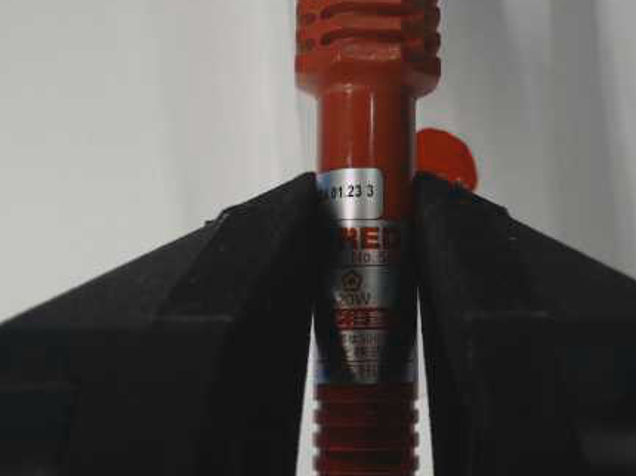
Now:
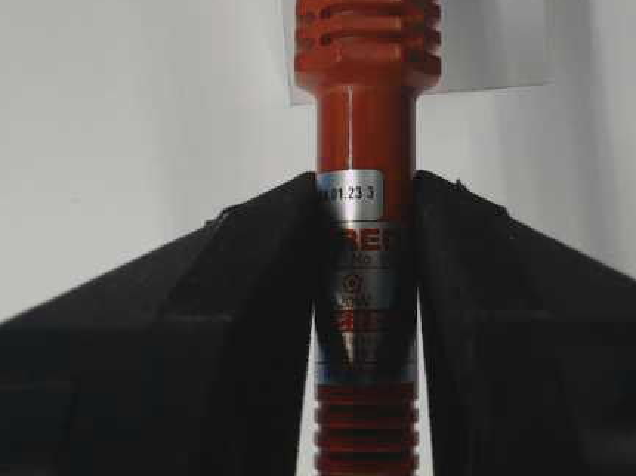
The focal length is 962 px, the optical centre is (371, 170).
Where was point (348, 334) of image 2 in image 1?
moved
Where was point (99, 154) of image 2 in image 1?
hidden
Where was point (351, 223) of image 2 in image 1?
moved
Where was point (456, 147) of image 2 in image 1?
hidden
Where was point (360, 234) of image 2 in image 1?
moved
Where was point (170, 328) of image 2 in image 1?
on the gripper
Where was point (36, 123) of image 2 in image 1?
hidden
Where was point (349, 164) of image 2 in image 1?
moved
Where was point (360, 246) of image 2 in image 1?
moved
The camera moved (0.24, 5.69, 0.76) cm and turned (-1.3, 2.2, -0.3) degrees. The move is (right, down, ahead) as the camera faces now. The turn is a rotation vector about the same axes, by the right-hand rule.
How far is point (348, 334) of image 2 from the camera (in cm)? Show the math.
Same point in image 1: it moved, so can't triangulate
Depth ≈ 14.5 cm
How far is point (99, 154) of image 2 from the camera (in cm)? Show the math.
Same point in image 1: hidden, so can't triangulate
Depth ≈ 21.5 cm
